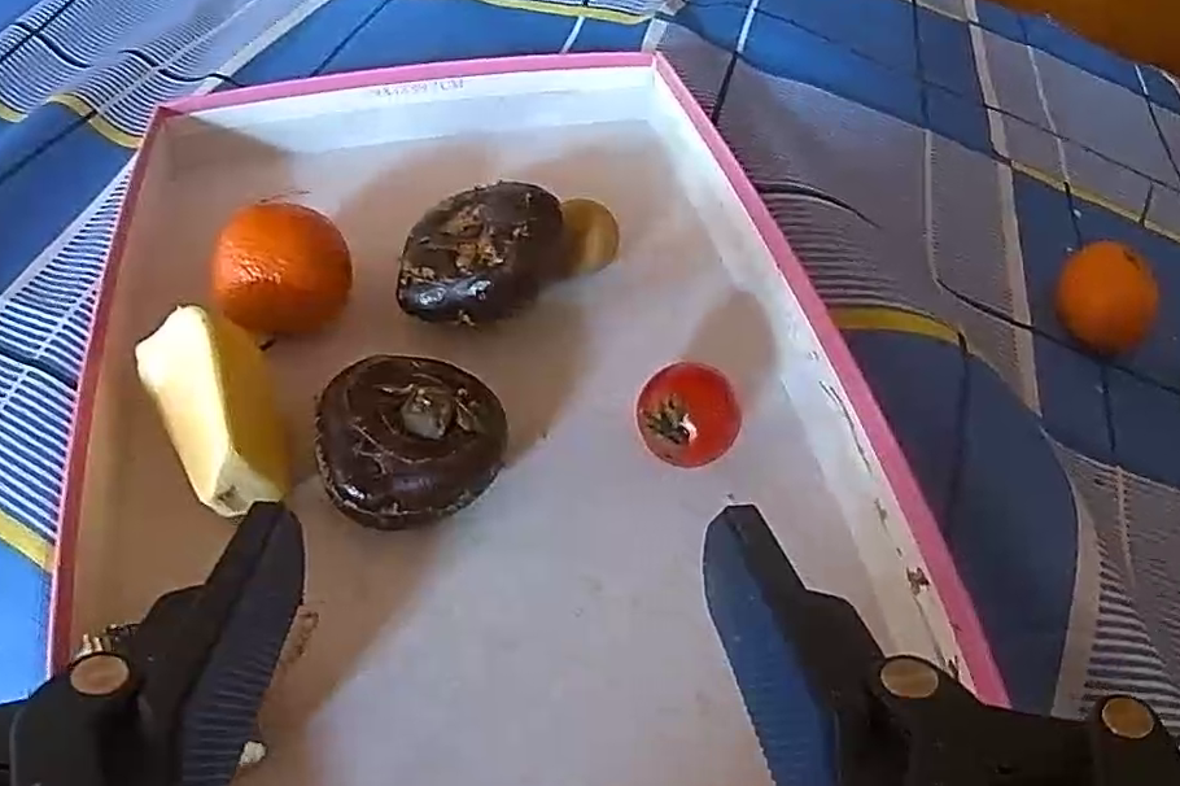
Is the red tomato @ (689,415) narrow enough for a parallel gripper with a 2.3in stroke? yes
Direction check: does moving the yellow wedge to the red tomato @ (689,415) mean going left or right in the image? right
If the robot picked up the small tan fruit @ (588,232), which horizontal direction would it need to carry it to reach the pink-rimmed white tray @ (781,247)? right
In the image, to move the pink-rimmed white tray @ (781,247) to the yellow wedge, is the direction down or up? down
